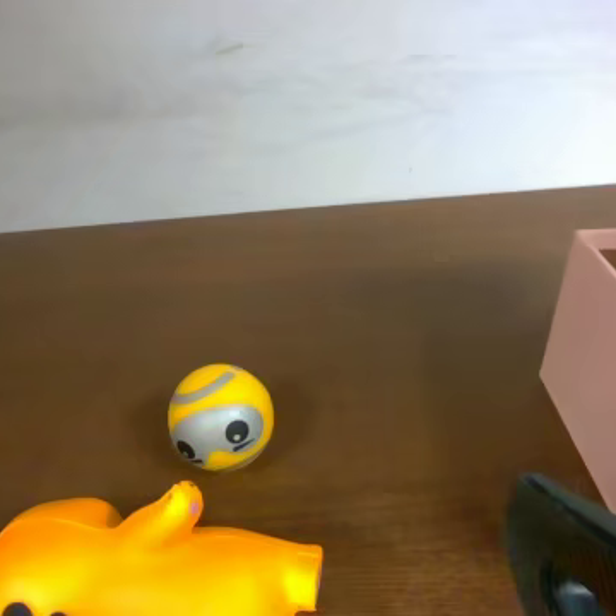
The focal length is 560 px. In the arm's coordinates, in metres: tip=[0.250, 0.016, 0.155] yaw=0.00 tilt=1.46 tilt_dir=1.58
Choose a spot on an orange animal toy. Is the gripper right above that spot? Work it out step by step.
Orange animal toy: at (149, 565)
Spot straight below the gripper: below the image
Error right in the image ≈ -0.048 m
Error up in the image ≈ 0.068 m
Image right, in the arm's axes = (cos(yaw), sin(yaw)) = (cos(0.00), sin(0.00)) = (1.000, 0.000)
Image up, in the arm's axes = (-sin(yaw), cos(yaw)) = (0.000, 1.000)
Move = error right * image right + error up * image up = -0.048 * (1.000, 0.000) + 0.068 * (0.000, 1.000) = (-0.048, 0.068) m
Target = tip + move = (0.250, 0.016) + (-0.048, 0.068) = (0.202, 0.084) m
Distance to move = sqrt((-0.048)^2 + 0.068^2) = 0.083 m
Lined up (within 0.02 m)? 0.083 >= 0.02, so no
